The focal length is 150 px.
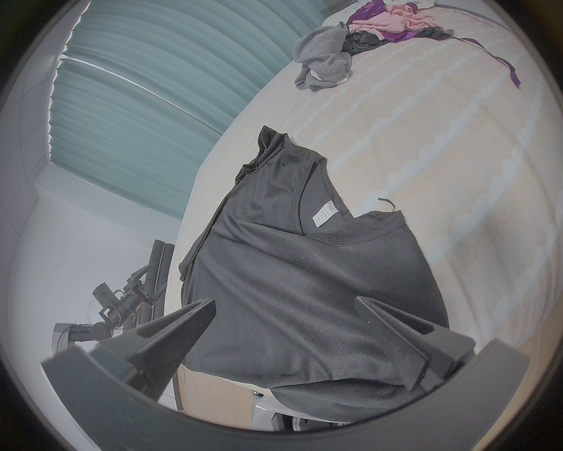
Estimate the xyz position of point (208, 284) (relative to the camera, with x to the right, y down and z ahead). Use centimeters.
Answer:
(-17.0, 13.7, 32.1)

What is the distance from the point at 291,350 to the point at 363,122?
0.307 meters

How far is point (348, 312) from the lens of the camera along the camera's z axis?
0.118 metres

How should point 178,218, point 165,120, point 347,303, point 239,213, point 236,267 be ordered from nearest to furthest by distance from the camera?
point 347,303
point 236,267
point 239,213
point 165,120
point 178,218

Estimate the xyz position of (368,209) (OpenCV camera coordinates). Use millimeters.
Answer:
(90, -17, 143)

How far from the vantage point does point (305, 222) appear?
196 millimetres

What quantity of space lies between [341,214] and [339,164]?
0.073 meters

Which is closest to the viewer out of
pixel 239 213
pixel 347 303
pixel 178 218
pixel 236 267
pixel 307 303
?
pixel 347 303

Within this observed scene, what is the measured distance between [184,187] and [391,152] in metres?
2.309

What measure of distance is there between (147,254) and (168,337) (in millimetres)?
2653

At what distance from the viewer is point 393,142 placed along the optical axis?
5.50 inches

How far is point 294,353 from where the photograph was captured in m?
0.132

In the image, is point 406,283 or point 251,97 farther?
point 251,97

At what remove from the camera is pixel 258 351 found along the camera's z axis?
0.165 meters

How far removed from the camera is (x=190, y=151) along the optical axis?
1.477m

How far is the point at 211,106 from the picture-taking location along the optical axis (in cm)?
114.0

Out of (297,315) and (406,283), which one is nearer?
(406,283)

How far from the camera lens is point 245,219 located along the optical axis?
29.7 cm

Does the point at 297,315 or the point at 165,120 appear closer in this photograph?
the point at 297,315

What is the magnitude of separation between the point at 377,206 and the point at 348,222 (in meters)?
0.034

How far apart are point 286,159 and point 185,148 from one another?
5.797ft

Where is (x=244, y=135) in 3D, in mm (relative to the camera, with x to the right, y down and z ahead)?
(-150, -372, 562)

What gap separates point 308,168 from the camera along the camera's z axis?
0.711 ft
